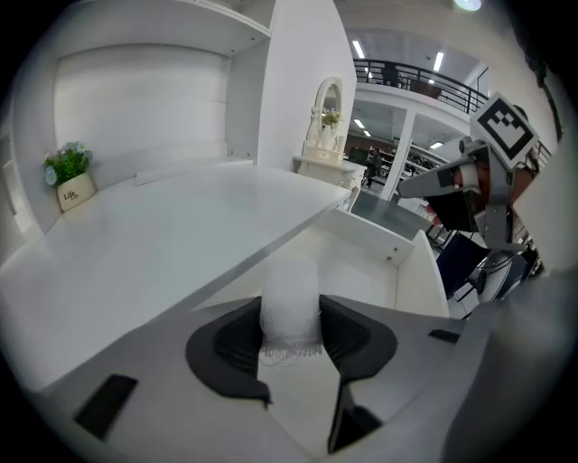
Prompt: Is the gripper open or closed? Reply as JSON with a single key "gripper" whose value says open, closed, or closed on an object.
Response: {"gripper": "closed on an object"}

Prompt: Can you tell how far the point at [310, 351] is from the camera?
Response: 7.4 centimeters

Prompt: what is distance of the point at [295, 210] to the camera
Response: 20.4 centimeters

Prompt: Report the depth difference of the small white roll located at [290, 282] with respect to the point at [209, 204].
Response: -9.4 centimeters

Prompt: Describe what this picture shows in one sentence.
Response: A gripper with black fingers holds a white, frayed-edged item over an open white drawer beneath a white desk with a small potted plant on it, while another robotic gripper with a black-and-white marker is visible on the right in a large indoor space with an upper balcony.

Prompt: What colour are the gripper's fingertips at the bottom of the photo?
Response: The gripper's fingertips are black.

